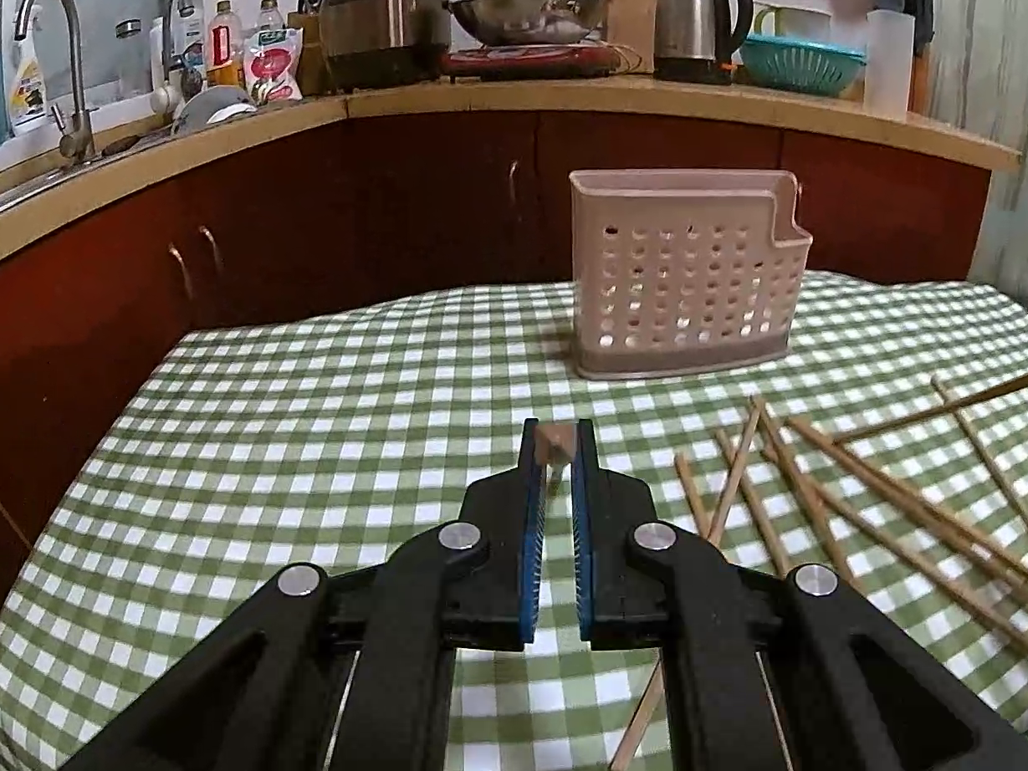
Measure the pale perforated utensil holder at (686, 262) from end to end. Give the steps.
Actual size ≈ 15.6 cm
Endpoints: (689, 169), (694, 371)
Apparent size = √((694 − 689)² + (371 − 169)²) = 202 px
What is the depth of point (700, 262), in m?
0.348
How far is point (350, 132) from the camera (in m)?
0.829
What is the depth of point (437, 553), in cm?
7.2
